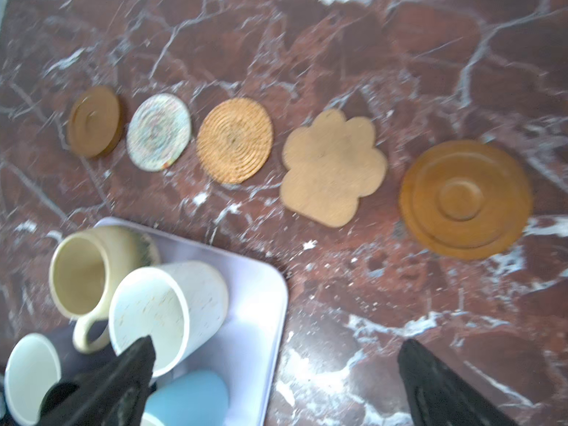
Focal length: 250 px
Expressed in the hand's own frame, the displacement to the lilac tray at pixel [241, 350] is 0.03 meters left, 0.19 meters down and 0.13 meters forward.
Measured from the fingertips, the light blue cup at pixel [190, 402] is 0.20 meters away.
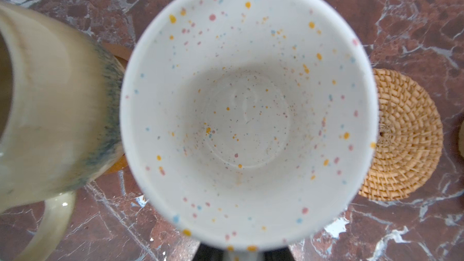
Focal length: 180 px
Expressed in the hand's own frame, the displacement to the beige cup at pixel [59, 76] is 0.08 meters left, 0.07 meters up and 0.02 meters forward.
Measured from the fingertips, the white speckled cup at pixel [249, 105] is 0.07 meters away.
